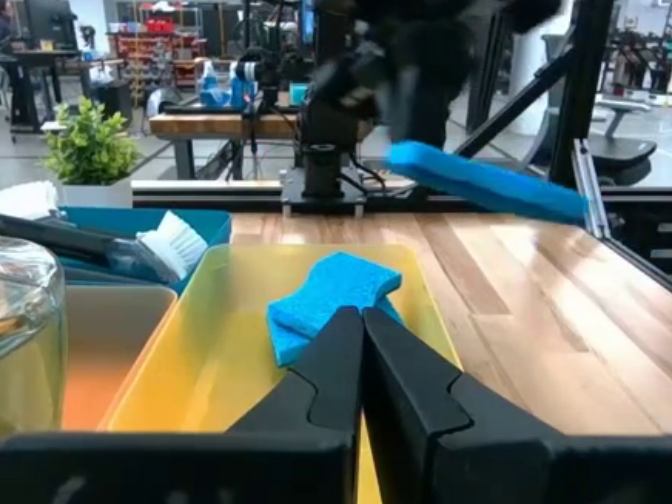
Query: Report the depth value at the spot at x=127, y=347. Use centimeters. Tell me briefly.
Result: That's 41.9 cm.
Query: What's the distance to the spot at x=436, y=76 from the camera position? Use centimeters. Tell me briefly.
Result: The spot at x=436, y=76 sits about 31.7 cm away.
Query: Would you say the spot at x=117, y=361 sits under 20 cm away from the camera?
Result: no
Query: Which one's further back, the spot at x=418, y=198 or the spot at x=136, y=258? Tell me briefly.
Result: The spot at x=418, y=198, it's more distant.
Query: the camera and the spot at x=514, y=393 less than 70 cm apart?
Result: yes
